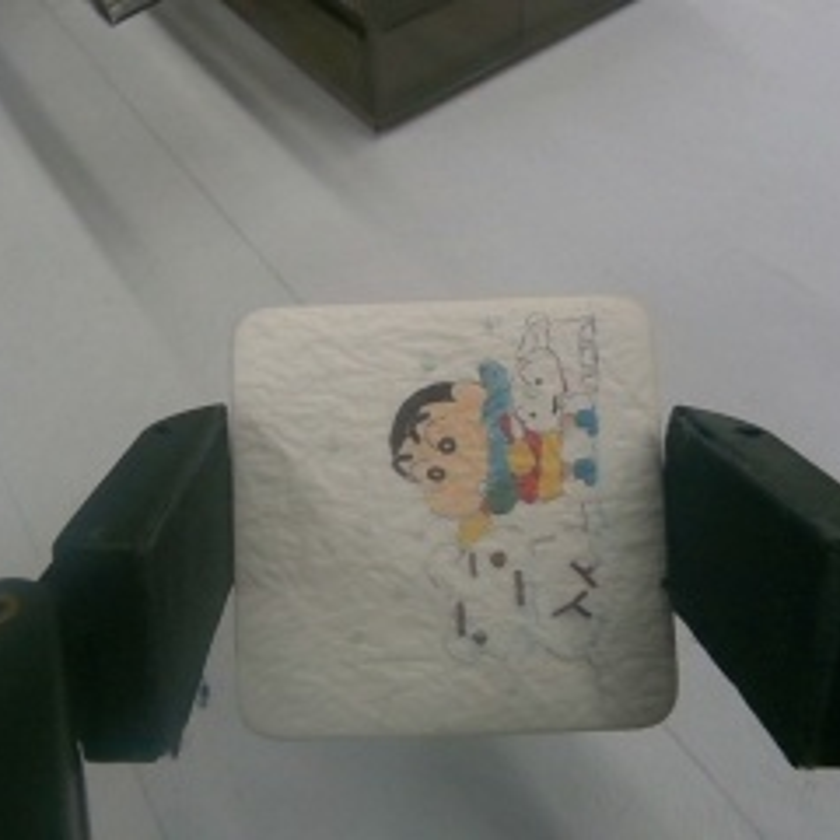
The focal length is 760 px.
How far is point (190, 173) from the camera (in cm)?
25.4
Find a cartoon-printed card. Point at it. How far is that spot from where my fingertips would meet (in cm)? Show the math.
Where the fingertips would meet: at (440, 463), depth ≈ 11.2 cm
Cartoon-printed card: at (456, 607), depth ≈ 9.1 cm
Forward = object depth - fingertip depth = 9.1 - 11.2 = -2.1 cm
Right of the fingertips ≈ 0.0 cm
Down from the fingertips ≈ 1.6 cm
Distance = √(forward² + right² + down²) = √((-2.1)² + 0.0² + 1.6²) = 2.6 cm
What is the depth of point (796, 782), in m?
0.144
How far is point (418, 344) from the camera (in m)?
0.095
